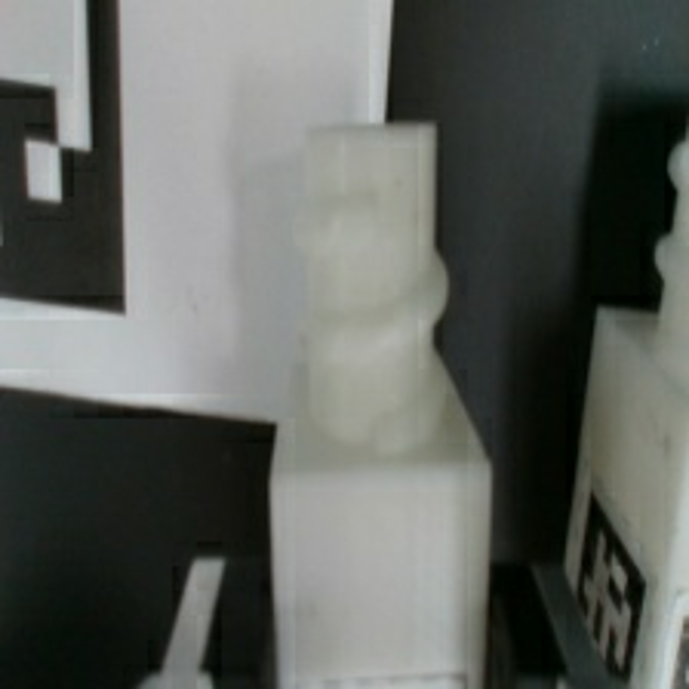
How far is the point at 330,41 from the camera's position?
0.09m

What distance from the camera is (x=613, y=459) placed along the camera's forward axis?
95 millimetres

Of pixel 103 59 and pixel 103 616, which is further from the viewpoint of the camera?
pixel 103 616

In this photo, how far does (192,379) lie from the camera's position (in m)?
0.10

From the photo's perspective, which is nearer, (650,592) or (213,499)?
(650,592)

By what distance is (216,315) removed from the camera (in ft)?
0.33

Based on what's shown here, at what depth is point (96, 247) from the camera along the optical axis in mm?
97

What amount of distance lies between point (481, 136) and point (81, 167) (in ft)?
0.26

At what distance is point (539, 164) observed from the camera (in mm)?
97

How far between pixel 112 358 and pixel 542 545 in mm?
98

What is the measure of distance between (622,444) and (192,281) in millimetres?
85

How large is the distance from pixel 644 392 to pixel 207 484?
0.09 metres

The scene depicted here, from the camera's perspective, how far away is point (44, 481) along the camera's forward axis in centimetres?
10.6

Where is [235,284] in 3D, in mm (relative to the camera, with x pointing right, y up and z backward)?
(-23, 6, -99)

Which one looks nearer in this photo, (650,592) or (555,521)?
(650,592)

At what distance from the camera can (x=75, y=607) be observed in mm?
111

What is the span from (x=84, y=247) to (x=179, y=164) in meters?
0.02

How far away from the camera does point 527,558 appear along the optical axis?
0.11m

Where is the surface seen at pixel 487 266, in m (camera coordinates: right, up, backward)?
(0.029, 0.009, -0.101)

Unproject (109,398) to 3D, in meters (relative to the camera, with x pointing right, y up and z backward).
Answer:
(-0.050, -0.007, -0.102)

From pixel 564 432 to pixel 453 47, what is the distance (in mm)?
53
